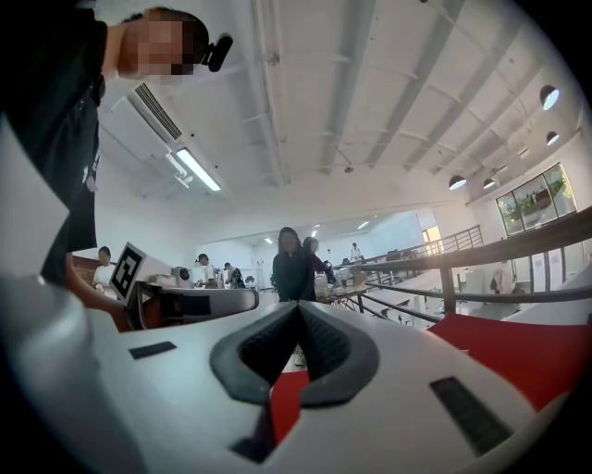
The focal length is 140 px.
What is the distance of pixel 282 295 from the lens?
1.407 metres

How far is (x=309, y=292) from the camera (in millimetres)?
1370

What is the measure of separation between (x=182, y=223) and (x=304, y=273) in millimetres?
3586

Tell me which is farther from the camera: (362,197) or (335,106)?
(362,197)

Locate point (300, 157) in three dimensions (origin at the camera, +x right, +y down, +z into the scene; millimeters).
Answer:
(89, -1816, 3103)

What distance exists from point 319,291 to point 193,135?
313.2 centimetres

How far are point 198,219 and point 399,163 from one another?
6355 mm

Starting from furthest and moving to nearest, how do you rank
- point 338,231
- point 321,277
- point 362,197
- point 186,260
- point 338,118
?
point 338,231 → point 362,197 → point 186,260 → point 338,118 → point 321,277

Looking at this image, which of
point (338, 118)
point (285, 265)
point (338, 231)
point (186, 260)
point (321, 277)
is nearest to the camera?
point (285, 265)

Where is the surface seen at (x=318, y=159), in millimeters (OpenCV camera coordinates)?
(564, -1874, 3272)

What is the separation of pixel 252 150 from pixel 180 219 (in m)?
2.575

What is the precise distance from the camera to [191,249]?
3.330m

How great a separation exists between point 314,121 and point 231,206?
9.606ft

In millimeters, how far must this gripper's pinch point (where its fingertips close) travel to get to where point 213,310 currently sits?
81

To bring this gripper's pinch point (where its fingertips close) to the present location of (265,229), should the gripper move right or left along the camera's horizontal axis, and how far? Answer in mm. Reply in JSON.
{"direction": "left", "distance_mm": 775}

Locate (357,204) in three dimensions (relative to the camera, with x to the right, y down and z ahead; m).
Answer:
(1.714, -0.824, 3.682)

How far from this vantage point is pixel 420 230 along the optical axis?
4.139 meters

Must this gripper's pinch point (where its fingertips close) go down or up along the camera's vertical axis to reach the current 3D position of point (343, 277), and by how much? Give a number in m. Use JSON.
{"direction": "down", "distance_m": 0.444}

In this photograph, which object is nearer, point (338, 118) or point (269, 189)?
point (338, 118)

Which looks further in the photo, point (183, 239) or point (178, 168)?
point (183, 239)

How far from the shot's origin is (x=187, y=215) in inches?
129.21

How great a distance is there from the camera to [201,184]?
2.895 meters

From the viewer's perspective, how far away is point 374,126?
242.9 cm

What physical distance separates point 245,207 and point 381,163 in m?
4.217

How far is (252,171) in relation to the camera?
3127 mm

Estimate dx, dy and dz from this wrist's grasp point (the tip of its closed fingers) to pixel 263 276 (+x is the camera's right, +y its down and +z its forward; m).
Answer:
(-1.261, 1.582, 4.986)

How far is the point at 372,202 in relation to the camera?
3.711 m
